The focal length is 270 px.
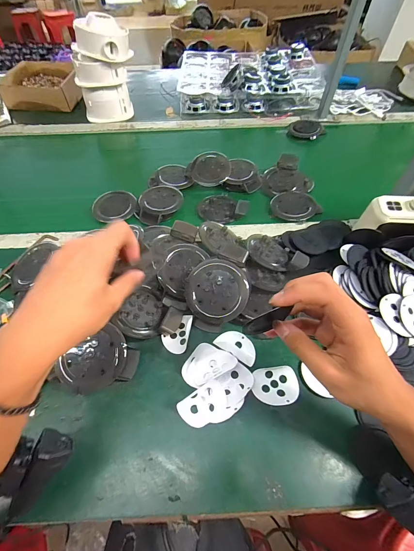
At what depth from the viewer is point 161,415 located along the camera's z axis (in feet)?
1.099

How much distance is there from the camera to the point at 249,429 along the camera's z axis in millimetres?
325

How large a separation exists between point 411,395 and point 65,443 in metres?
0.322

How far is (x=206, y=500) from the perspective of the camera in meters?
0.285

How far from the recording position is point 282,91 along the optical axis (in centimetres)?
81.1

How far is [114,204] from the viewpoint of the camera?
1.836 feet

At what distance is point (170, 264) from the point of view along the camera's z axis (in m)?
0.423

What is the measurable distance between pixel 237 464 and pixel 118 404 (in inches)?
6.27

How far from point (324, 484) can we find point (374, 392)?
0.478ft

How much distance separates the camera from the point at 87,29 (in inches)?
26.01

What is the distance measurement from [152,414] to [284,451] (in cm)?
16.3

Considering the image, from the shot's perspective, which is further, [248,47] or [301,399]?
[248,47]

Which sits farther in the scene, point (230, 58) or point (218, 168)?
point (230, 58)

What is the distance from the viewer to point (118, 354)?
355 mm

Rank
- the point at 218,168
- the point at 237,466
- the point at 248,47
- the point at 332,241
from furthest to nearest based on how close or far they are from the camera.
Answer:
1. the point at 248,47
2. the point at 218,168
3. the point at 332,241
4. the point at 237,466

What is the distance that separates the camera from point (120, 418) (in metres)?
0.327

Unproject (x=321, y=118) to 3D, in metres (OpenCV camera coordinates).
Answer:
(0.323, -0.445, 0.793)

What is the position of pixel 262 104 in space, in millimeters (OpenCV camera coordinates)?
(166, -515, 838)

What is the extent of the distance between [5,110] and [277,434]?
1.077m

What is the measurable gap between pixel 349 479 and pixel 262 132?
0.892 meters

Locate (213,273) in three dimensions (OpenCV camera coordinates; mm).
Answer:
(8, -2, 394)

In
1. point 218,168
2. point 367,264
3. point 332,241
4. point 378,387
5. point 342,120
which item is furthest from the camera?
point 342,120

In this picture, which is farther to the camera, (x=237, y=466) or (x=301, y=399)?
(x=301, y=399)
